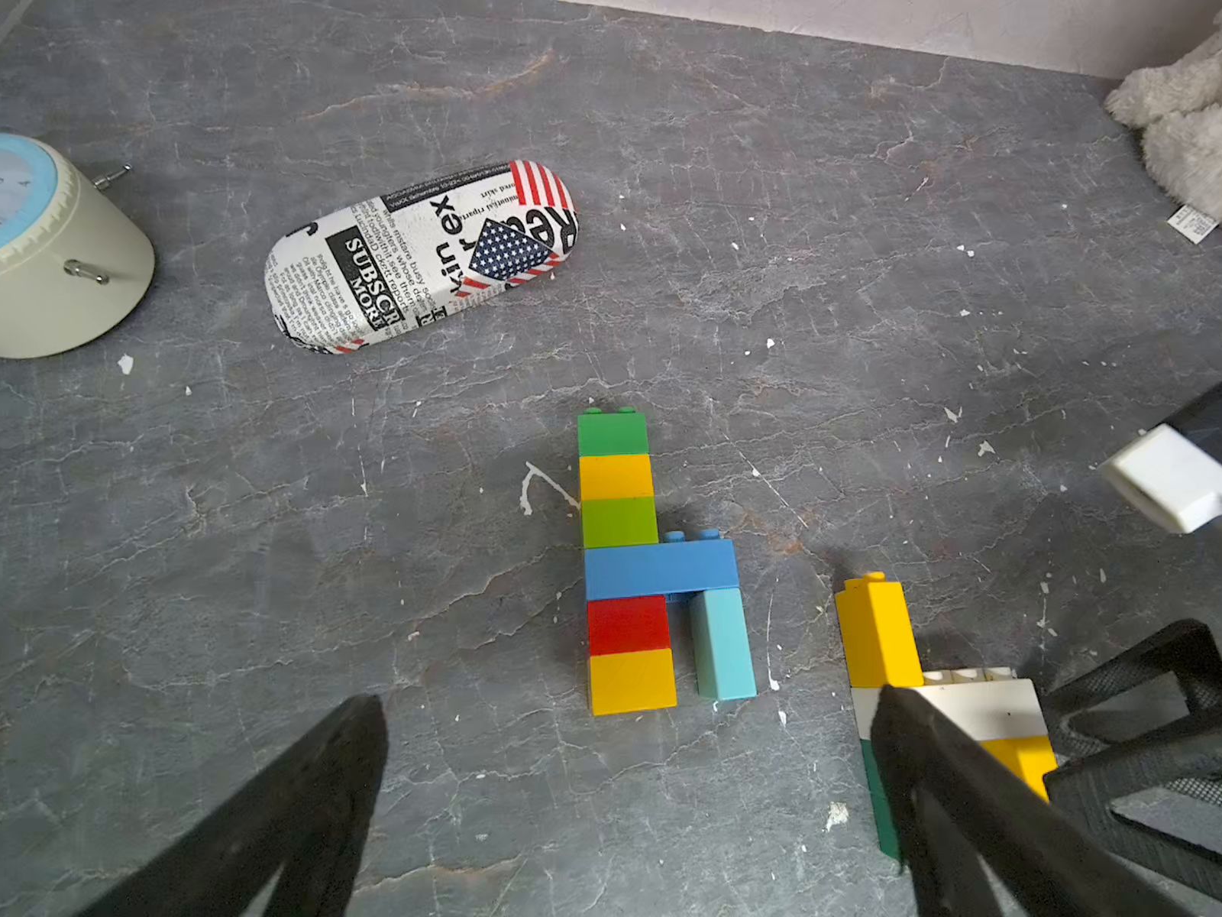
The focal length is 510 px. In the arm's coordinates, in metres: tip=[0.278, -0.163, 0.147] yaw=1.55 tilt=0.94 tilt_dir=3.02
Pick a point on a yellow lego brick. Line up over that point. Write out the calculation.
Yellow lego brick: pixel (869, 603)
Where the gripper would land: (587, 721)
Gap right in the picture ≈ 0.118 m
Gap up in the picture ≈ 0.042 m
Picture right, in the arm's axes = (cos(yaw), sin(yaw)) = (cos(1.55), sin(1.55)) = (0.021, 1.000)
Picture up, in the arm's axes = (-sin(yaw), cos(yaw)) = (-1.000, 0.021)
Move = gap right × picture right + gap up × picture up = 0.118 × (0.021, 1.000) + 0.042 × (-1.000, 0.021) = (-0.040, 0.119) m
Goal = tip + move = (0.278, -0.163) + (-0.040, 0.119) = (0.238, -0.044) m
Distance to move = √((-0.040)² + 0.119²) = 0.126 m
Already lined up (within 0.02 m)? 0.126 ≥ 0.02, so no
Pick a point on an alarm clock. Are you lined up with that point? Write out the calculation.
Alarm clock: pixel (24, 259)
Where the gripper would land: (587, 721)
Gap right in the picture ≈ -0.241 m
Gap up in the picture ≈ 0.158 m
Picture right, in the arm's axes = (cos(yaw), sin(yaw)) = (cos(1.55), sin(1.55)) = (0.021, 1.000)
Picture up, in the arm's axes = (-sin(yaw), cos(yaw)) = (-1.000, 0.021)
Move = gap right × picture right + gap up × picture up = -0.241 × (0.021, 1.000) + 0.158 × (-1.000, 0.021) = (-0.163, -0.238) m
Goal = tip + move = (0.278, -0.163) + (-0.163, -0.238) = (0.115, -0.401) m
Distance to move = √((-0.163)² + (-0.238)²) = 0.288 m
Lined up (within 0.02 m)? 0.288 ≥ 0.02, so no
